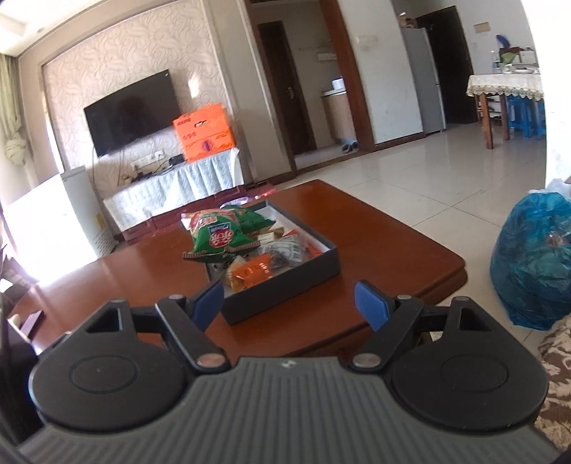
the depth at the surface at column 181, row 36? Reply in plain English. The surface at column 181, row 36 sits 1.934 m from the camera.
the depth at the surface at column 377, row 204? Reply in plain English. The surface at column 377, row 204 sits 1.601 m from the camera.
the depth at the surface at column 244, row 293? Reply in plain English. The surface at column 244, row 293 sits 0.314 m from the camera.
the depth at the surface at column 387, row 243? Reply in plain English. The surface at column 387, row 243 sits 0.397 m from the camera.
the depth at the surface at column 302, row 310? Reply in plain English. The surface at column 302, row 310 sits 0.319 m from the camera.
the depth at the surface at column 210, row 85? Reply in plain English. The surface at column 210, row 85 sits 2.183 m from the camera.
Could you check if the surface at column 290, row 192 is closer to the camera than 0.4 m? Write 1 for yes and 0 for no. 0
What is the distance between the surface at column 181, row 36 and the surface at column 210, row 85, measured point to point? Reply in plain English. The Euclidean distance from the surface at column 181, row 36 to the surface at column 210, row 85 measures 0.620 m.
